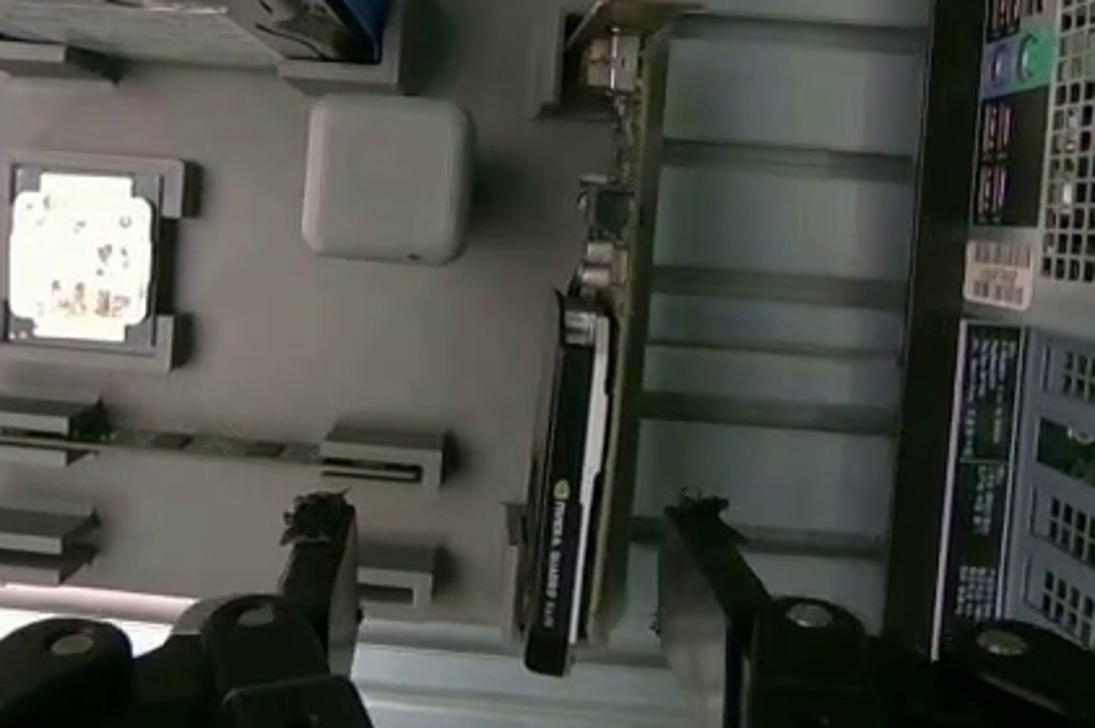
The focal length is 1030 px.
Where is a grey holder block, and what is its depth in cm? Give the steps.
Pixel: (360, 453)
Opposite edges: (320, 449), (444, 463)
Size in pixels = √((444 - 320)² + (463 - 449)²) = 125 px
Real size ≈ 3.6 cm
Depth = focal length · real size / size in pixels = 1030 · 3.6 / 125 = 29.7 cm
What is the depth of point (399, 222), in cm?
17.7
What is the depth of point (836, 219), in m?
0.315
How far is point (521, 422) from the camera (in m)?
0.317
